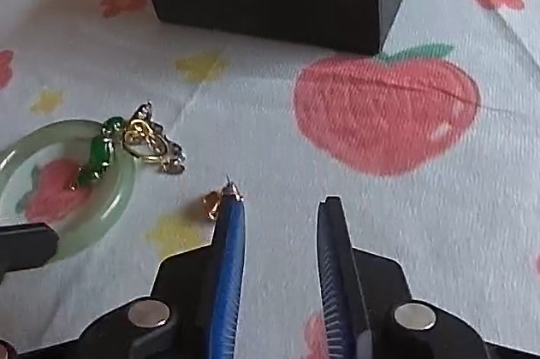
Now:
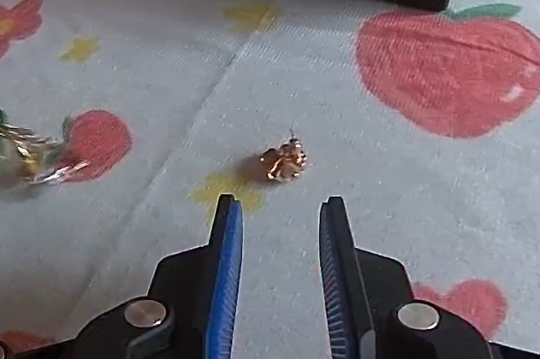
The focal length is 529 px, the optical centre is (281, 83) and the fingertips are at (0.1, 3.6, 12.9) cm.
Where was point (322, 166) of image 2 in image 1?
[258, 206]
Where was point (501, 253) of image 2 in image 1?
[420, 282]
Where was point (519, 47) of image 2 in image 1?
[449, 86]
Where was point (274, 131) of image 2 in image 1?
[216, 175]
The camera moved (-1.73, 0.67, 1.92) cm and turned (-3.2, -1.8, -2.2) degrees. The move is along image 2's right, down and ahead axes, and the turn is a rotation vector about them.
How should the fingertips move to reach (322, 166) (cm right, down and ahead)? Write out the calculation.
In image 1: (258, 206)
Lens distortion: small
With the camera's turn undone = (258, 206) rotated by (3.2, 1.8, 2.2) degrees = (271, 174)
Parallax in x = 271 − 322 = -51 px
Pixels from centre = 271 − 281 = -10 px
Depth = (focal length × move right − pixels from centre × move ahead) ÷ parallax = (529 × (-1.73) − (-10) × 1.92) ÷ (-51) = (-915.17 − (-19.2)) ÷ (-51) = -895.97 ÷ (-51) = 17.6 cm
Right of the camera = (x − centre x) × depth ÷ focal length = (322 − 281) × 17.6 ÷ 529 = 1.4 cm
Down from the camera = (y − centre y) × depth ÷ focal length = (166 − 83) × 17.6 ÷ 529 = 2.8 cm
Offset = (right, down, depth) − fingertips = (1.4, 2.8, 17.6) − (0.1, 3.6, 12.9) = (1.3, -0.8, 4.7) cm
Between the fingers? no
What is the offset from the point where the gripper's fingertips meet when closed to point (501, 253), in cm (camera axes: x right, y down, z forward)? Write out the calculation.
In image 1: (420, 282)
Lens distortion: too large to triangulate
Depth ≈ 14.1 cm
Right of the camera ≈ 6.5 cm
Down from the camera ≈ 5.0 cm
Offset = (right, down, depth) − fingertips = (6.5, 5.0, 14.1) − (0.1, 3.6, 12.9) = (6.4, 1.4, 1.2) cm
Between the fingers? no
